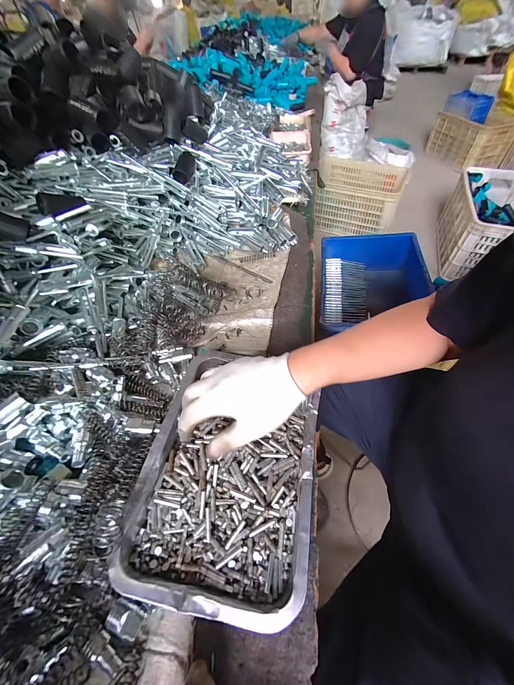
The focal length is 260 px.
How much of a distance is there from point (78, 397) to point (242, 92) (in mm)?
1720

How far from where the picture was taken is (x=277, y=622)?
0.23 m

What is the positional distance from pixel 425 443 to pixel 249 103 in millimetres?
1688

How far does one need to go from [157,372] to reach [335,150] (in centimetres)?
192.5

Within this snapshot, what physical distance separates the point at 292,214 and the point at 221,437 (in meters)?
0.53

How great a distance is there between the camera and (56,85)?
46.8cm

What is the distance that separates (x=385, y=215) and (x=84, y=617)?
1.73m

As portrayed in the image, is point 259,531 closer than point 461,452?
No

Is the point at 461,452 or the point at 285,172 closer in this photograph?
the point at 461,452

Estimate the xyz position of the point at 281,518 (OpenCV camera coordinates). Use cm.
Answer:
(2.7, 18.0, 27.6)

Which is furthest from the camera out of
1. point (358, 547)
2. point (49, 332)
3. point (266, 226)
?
point (358, 547)

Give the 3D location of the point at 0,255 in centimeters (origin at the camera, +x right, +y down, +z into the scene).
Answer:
(-38.1, -13.2, 41.0)

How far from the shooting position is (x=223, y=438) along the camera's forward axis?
0.27m

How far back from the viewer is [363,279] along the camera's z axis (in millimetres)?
872

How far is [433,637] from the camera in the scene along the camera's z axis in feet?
1.00

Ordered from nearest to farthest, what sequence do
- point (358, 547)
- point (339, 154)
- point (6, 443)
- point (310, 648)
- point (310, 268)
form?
point (310, 648), point (6, 443), point (310, 268), point (358, 547), point (339, 154)

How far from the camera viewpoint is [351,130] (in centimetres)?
157.7

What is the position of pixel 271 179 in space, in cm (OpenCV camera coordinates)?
(4.1, -41.1, 63.4)

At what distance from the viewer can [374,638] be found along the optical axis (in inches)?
12.45

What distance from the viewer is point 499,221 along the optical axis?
131.7cm

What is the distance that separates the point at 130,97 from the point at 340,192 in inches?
48.71

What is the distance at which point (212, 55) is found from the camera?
1.39m

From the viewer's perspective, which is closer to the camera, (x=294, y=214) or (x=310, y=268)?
(x=310, y=268)
